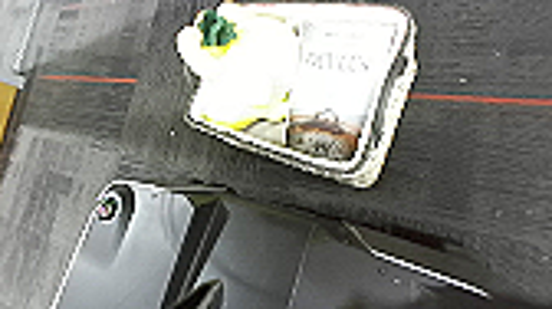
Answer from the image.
What's the depth to the spot at (34, 251)? Use millimetres. A rough figure will do. Format: JSON
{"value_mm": 1028}

Find the depth of the spot at (540, 37). Use millimetres. A rough figure will do. Format: JSON
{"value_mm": 515}

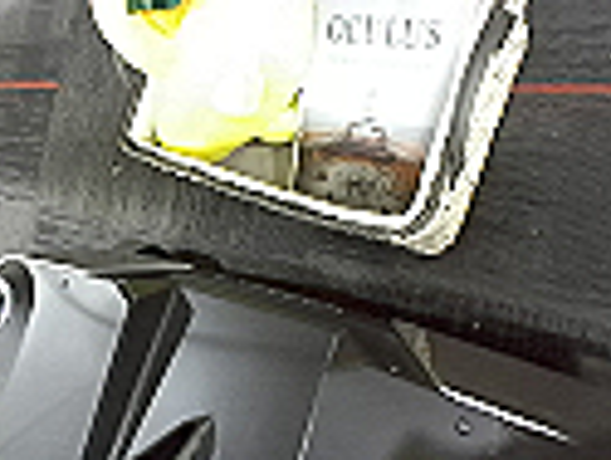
What's the depth to the spot at (222, 144)? Use millimetres. A rough figure will do. Format: JSON
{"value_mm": 502}

Find the depth of the spot at (408, 139). Use millimetres. A rough figure will do. Format: JSON
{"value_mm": 452}

